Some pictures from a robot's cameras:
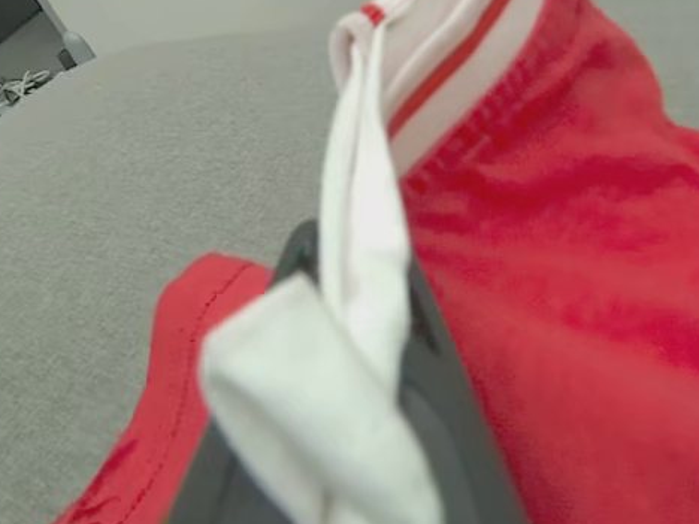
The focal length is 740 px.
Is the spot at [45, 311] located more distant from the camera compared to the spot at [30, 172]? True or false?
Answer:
False
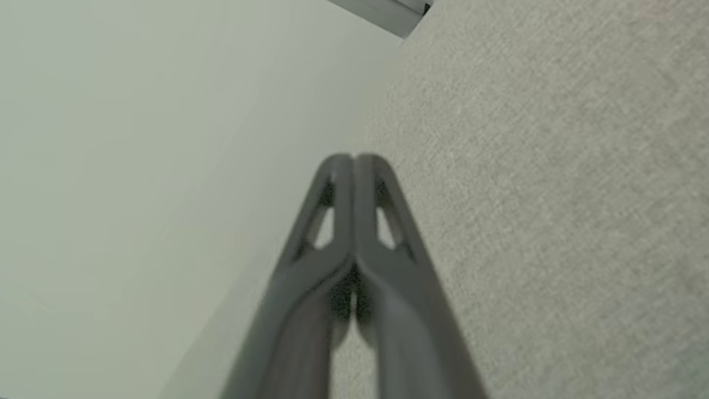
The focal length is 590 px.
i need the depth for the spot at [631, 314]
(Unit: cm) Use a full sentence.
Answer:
Measured from the camera, the spot at [631, 314] is 16.2cm away.
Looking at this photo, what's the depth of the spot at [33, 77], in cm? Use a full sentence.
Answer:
By my estimate, the spot at [33, 77] is 72.0cm from the camera.
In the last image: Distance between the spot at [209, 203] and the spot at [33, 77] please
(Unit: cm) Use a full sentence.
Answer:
Going straight from the spot at [209, 203] to the spot at [33, 77] covers 27.9cm.
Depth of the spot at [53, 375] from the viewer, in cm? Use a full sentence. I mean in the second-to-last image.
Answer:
The distance between the lens and the spot at [53, 375] is 28.3cm.
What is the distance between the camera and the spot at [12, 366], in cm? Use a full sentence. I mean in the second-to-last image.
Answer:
The estimated depth of the spot at [12, 366] from the camera is 29.5cm.
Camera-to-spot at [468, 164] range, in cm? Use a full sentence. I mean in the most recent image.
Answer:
The estimated depth of the spot at [468, 164] from the camera is 25.6cm.
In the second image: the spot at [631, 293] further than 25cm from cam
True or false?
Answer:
False
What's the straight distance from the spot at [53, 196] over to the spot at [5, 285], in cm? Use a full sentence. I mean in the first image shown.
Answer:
Going straight from the spot at [53, 196] to the spot at [5, 285] covers 7.7cm.
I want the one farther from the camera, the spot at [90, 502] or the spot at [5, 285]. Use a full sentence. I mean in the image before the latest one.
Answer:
Looking at the spot at [90, 502] and the spot at [5, 285], the one further back is the spot at [5, 285].
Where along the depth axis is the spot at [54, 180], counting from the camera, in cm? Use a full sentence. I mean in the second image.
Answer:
From where the picture was taken, the spot at [54, 180] is about 81.3cm away.
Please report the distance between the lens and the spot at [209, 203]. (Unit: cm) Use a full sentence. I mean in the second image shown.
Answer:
The distance between the lens and the spot at [209, 203] is 85.3cm.
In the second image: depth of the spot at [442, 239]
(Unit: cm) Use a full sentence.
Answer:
The scene depth at the spot at [442, 239] is 25.3cm.
